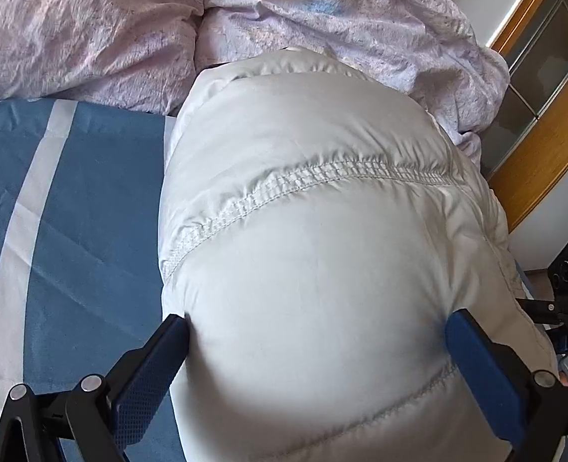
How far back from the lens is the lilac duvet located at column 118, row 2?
approx. 207 mm
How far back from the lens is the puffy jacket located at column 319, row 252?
approx. 106 mm
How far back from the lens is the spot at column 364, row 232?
approx. 109 mm
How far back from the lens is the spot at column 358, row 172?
approx. 122 mm
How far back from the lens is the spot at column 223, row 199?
approx. 126 mm
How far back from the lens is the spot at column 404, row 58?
approx. 338 mm
